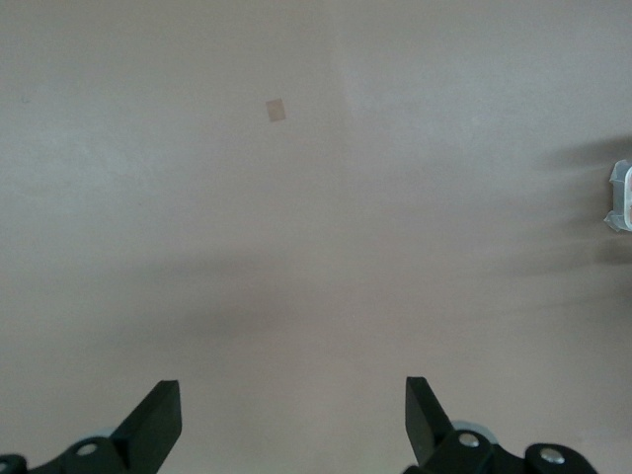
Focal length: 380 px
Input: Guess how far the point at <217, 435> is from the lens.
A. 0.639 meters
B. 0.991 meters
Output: A.
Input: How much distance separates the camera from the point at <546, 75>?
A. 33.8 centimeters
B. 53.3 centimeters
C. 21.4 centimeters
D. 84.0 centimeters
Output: B.
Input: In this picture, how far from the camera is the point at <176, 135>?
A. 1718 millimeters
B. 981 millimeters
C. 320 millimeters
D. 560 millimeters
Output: D.
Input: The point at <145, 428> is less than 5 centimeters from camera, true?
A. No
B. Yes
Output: A.
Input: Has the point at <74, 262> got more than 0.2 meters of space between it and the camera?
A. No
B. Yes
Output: B.
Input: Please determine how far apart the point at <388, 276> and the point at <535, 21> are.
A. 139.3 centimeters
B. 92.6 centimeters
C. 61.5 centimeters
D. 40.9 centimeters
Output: D.
